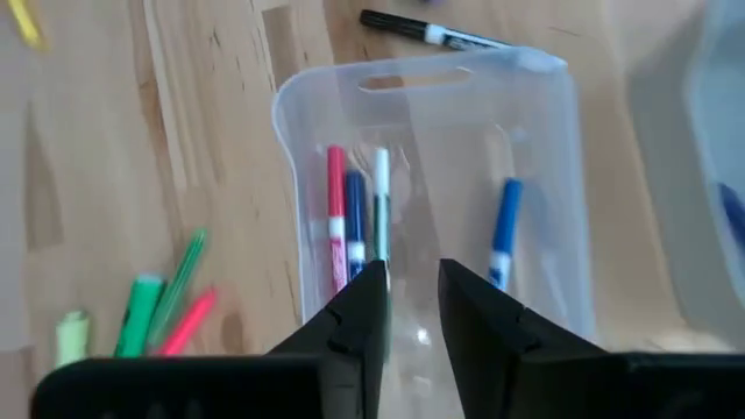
Query: Is the green marker @ (167, 314) located at the right of the gripper, in this picture?
Result: no
Query: Is the green marker @ (167, 314) beyond where the jaws end up after a 77 mm advance along their pointing direction?
Result: yes
Query: From the end effector's own viewpoint, up or down to point at the green marker @ (167, 314)?
Result: down
